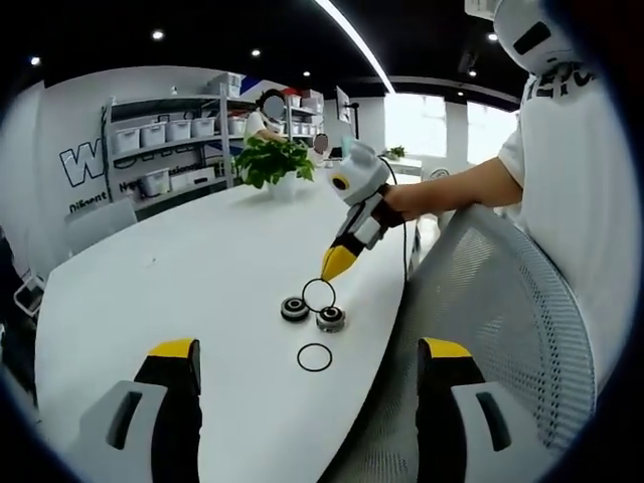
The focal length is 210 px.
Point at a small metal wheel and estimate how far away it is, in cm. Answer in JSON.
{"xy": [294, 307], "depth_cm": 30.2}
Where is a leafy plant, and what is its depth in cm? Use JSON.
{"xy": [265, 161], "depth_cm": 85.8}
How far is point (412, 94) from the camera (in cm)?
416.8
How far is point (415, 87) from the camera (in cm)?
396.8
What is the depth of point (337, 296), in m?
0.35
